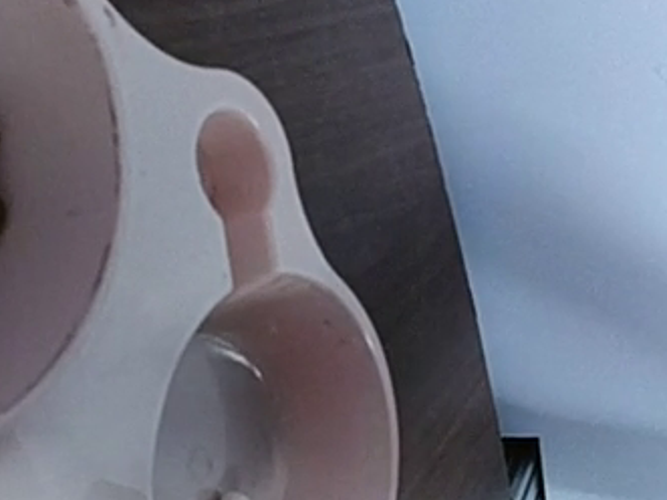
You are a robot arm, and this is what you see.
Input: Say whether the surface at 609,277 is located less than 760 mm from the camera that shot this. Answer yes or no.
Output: yes
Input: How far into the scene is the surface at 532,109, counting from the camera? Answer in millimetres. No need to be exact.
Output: 486
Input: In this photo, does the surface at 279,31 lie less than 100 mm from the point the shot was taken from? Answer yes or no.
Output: no
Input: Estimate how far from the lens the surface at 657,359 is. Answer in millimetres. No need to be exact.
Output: 504
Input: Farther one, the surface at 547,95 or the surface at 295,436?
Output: surface at 547,95
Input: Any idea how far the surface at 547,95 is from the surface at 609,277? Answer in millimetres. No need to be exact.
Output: 148
